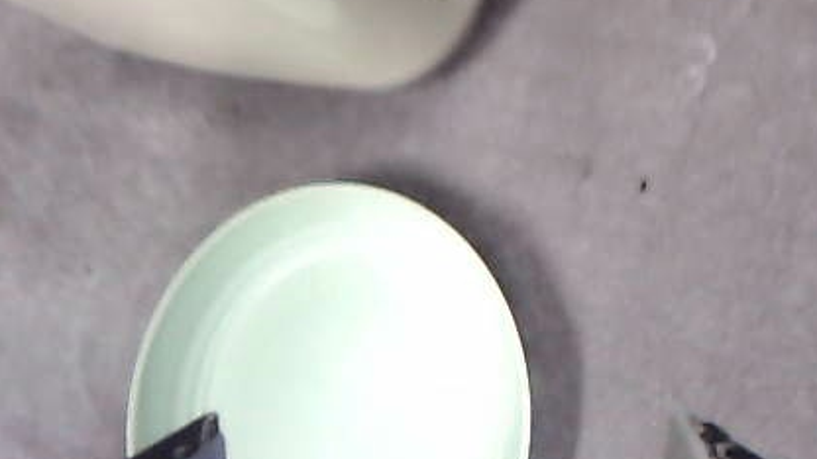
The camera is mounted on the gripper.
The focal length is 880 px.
Along the gripper's pointing direction, the plate near (330, 426) lies ahead of the fingertips by 0.217 metres.
